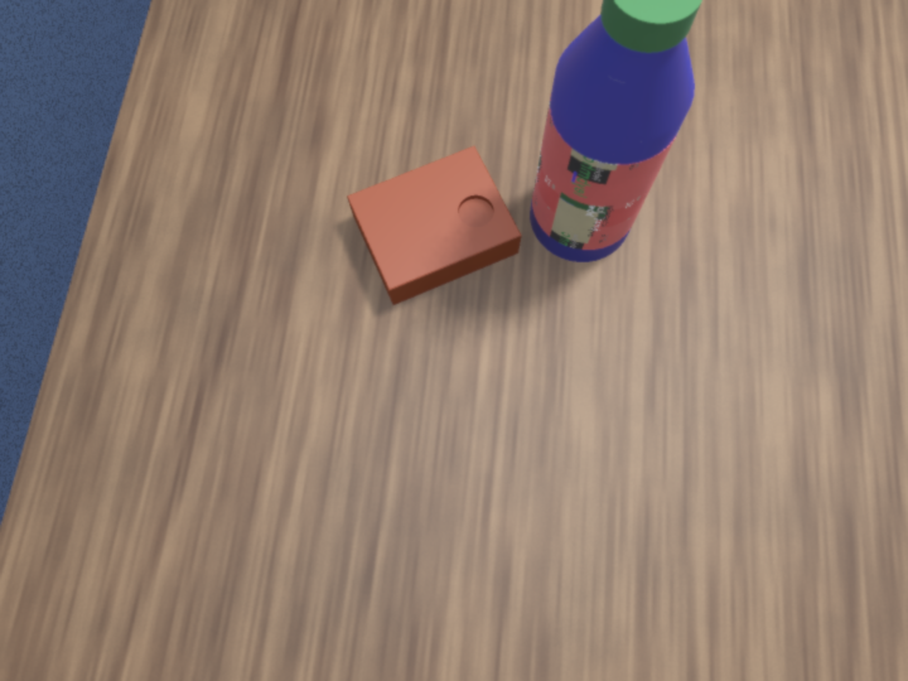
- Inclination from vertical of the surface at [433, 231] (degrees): 90
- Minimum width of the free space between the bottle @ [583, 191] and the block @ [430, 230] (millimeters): 12
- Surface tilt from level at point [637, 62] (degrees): 67
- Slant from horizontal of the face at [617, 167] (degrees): 89
